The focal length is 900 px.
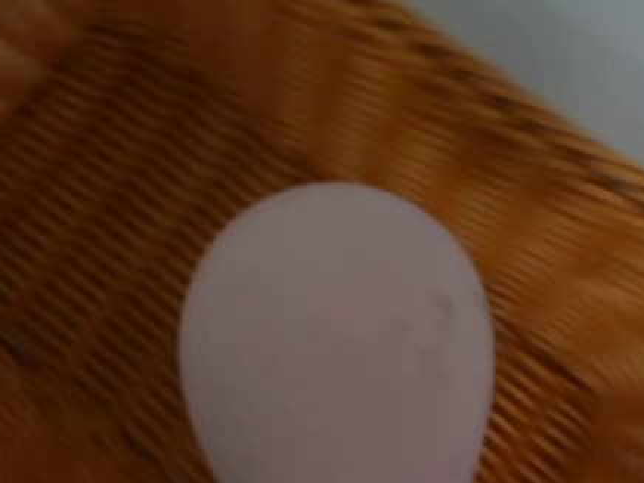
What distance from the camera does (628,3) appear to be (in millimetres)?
325

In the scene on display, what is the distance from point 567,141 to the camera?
245 millimetres

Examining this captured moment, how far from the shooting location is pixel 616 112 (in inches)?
12.67

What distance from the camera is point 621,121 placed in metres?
0.322

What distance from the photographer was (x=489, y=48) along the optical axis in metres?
0.323

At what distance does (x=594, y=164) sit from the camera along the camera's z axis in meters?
0.245

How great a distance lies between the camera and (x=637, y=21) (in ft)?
1.066

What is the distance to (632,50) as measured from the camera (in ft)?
1.063

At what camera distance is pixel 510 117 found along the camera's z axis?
0.248 m
